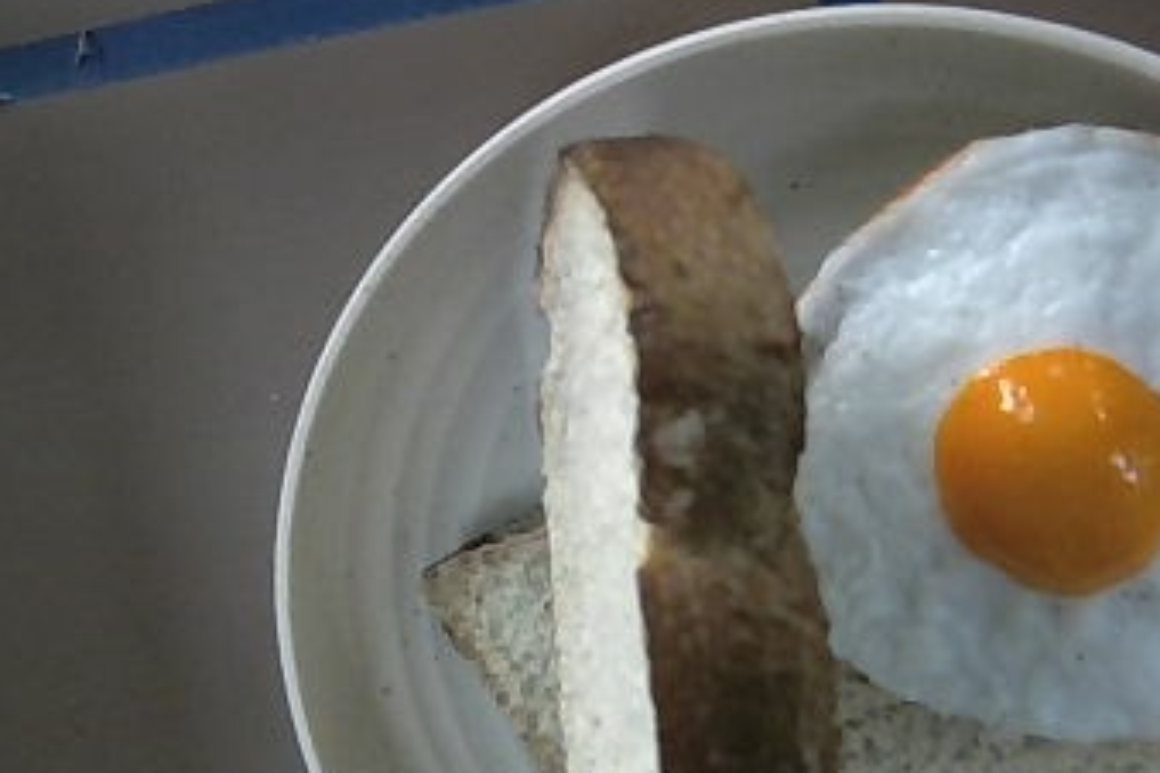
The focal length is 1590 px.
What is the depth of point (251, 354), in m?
0.290
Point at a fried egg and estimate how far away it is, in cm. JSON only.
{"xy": [1103, 470], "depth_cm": 21.3}
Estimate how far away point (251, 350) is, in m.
0.289
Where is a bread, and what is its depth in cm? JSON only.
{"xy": [692, 661], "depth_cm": 15.7}
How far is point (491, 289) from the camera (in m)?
0.260
